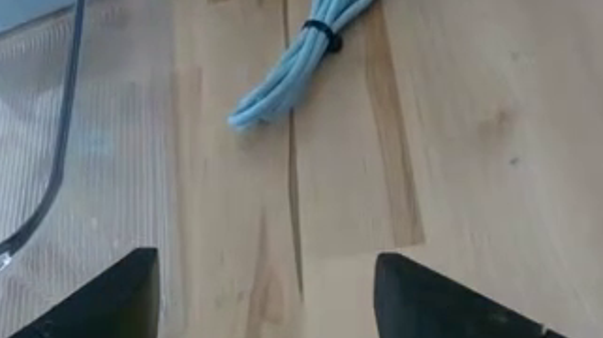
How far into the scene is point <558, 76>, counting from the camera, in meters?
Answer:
The camera is 0.236 meters from point <558, 76>.
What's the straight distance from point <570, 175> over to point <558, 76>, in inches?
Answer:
Estimated: 1.7 inches.
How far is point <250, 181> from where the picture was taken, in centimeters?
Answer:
I'd say 24.6 centimeters.
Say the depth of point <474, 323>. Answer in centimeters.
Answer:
Around 8.0 centimeters.
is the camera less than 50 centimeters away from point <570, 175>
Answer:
Yes
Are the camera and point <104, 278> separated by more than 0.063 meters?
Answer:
Yes
